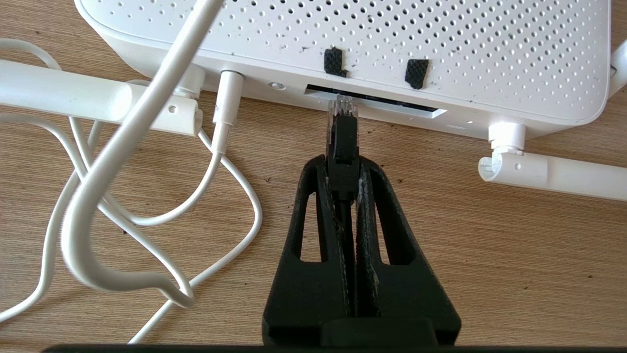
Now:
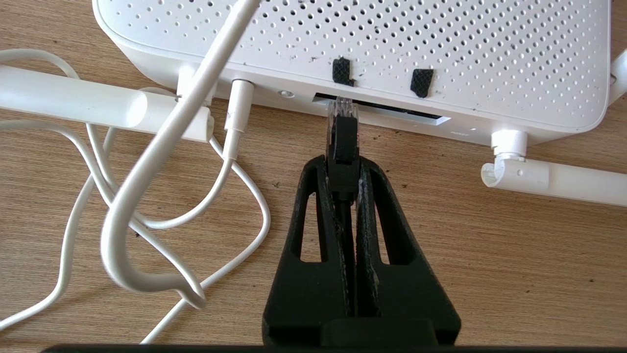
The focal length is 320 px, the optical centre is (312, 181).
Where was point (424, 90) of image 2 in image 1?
[419, 81]
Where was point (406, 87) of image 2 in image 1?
[401, 77]
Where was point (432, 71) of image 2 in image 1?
[427, 62]
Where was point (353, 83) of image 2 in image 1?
[346, 74]
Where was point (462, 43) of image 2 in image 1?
[458, 32]
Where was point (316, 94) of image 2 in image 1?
[308, 86]
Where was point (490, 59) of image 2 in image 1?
[487, 49]
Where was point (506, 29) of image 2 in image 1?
[503, 18]
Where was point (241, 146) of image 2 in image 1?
[231, 140]
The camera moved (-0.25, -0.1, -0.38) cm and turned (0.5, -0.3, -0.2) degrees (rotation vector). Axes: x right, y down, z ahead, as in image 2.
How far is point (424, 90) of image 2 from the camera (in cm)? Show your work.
In image 1: (419, 81)
Lens distortion: small
Without the rotation = (419, 81) rotated by (-0.5, 0.3, 0.2) degrees = (421, 84)
Parallax in y = 84 - 90 = -6 px, too small to triangulate
Depth by eye ≈ 11.9 cm
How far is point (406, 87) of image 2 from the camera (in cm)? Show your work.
In image 1: (401, 77)
Lens distortion: small
Without the rotation = (401, 77) rotated by (-0.5, 0.3, 0.2) degrees = (403, 80)
Parallax in y = 80 - 87 = -7 px, too small to triangulate
Depth by eye ≈ 11.9 cm
